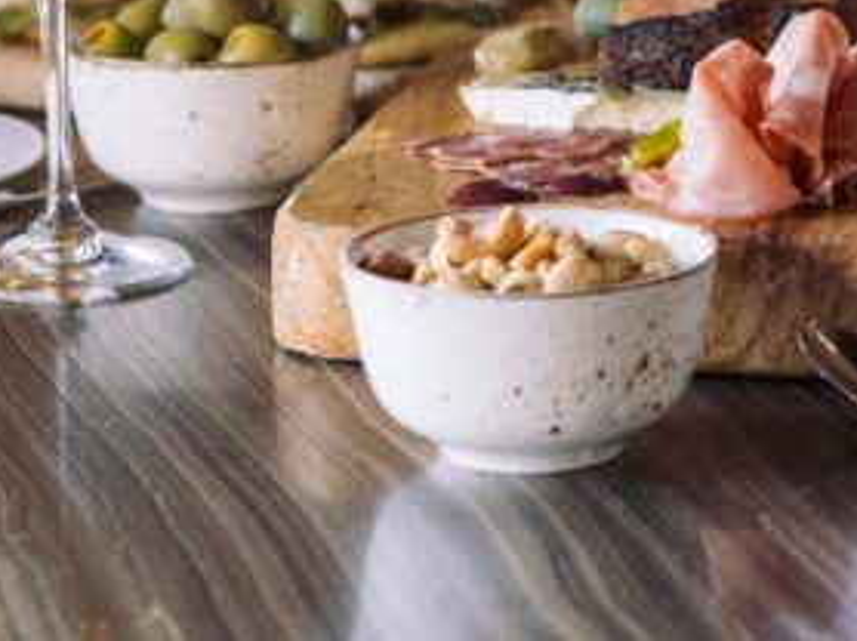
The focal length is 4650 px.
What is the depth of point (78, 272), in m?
1.353
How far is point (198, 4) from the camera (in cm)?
144.7
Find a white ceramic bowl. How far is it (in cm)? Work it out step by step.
Location: (531, 346)
Endpoints: (362, 359), (701, 337)
Span in the image = sqrt((701 - 362)^2 + (359 - 337)^2) = 340 px
True span: about 8.6 cm
Depth = focal length * true span / span in the image = 4650 * 8.6 / 340 = 117.6 cm
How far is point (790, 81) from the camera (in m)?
1.309
